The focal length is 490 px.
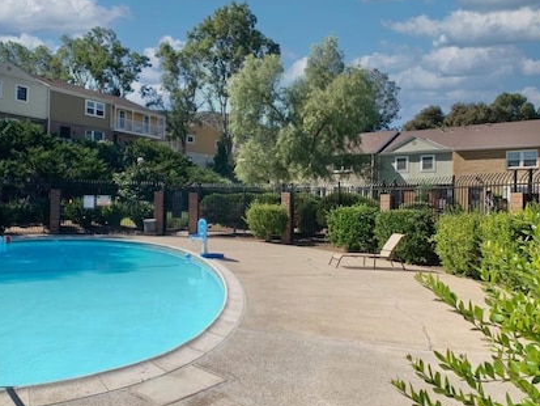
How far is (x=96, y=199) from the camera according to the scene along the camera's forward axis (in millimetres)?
21764

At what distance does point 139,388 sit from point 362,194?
20.2 meters

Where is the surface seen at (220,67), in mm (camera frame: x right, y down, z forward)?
(-4914, -13231, 47281)

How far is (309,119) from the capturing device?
26.5m

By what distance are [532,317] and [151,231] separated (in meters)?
21.2

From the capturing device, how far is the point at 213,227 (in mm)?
24722

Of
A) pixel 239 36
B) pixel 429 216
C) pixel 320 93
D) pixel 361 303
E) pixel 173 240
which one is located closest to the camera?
pixel 361 303

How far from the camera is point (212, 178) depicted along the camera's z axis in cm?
3495

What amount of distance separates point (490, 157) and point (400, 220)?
81.2ft

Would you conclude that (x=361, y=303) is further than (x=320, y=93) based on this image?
No

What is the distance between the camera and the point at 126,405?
4353 millimetres

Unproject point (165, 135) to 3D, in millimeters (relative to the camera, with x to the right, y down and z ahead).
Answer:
(-10444, -6708, 47606)

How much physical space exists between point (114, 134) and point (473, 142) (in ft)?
94.7

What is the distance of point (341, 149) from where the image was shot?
28170mm

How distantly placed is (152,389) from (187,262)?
11.0 metres

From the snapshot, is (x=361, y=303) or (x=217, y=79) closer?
(x=361, y=303)

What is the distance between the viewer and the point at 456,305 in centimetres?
190

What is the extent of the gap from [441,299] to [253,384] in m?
3.54

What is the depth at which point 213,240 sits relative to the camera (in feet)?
65.9

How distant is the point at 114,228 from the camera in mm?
22694

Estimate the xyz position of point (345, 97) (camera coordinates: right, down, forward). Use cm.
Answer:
(395, -557, 2624)

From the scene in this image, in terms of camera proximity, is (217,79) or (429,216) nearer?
(429,216)

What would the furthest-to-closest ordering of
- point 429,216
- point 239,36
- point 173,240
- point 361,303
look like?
point 239,36 → point 173,240 → point 429,216 → point 361,303
